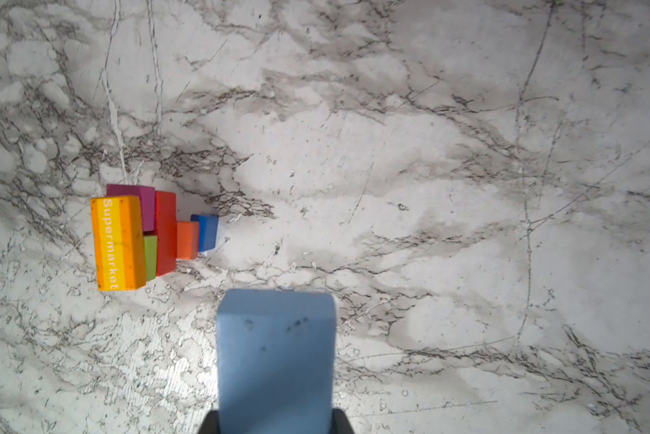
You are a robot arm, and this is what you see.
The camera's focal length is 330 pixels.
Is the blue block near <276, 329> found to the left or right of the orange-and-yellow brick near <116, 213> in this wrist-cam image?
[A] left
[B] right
B
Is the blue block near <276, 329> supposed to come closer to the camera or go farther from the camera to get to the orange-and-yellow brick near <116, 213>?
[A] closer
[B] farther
B
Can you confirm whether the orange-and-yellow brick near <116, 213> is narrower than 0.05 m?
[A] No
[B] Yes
B
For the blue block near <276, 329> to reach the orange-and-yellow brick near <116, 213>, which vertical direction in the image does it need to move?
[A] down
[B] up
B
